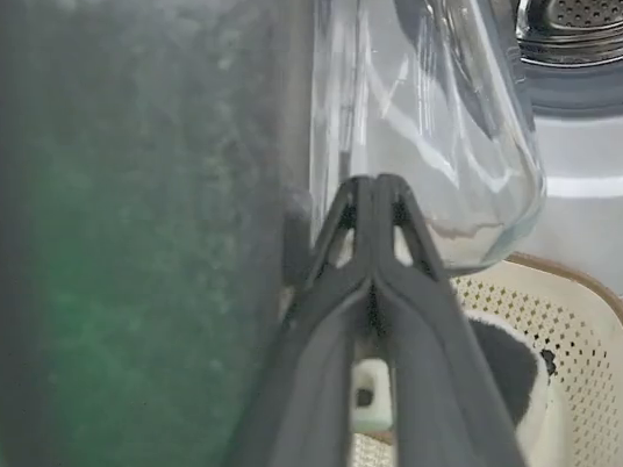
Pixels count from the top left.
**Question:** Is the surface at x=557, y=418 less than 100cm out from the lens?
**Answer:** Yep

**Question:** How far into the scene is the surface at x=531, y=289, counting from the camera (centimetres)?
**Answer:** Roughly 60.0cm

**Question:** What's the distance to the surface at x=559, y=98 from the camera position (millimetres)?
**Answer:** Roughly 488mm

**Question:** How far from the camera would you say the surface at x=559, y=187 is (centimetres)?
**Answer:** Roughly 52.9cm

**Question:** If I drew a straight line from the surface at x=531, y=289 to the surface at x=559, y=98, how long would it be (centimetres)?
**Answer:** Roughly 21.7cm

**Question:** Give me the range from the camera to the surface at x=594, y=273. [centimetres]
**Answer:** Roughly 57.5cm

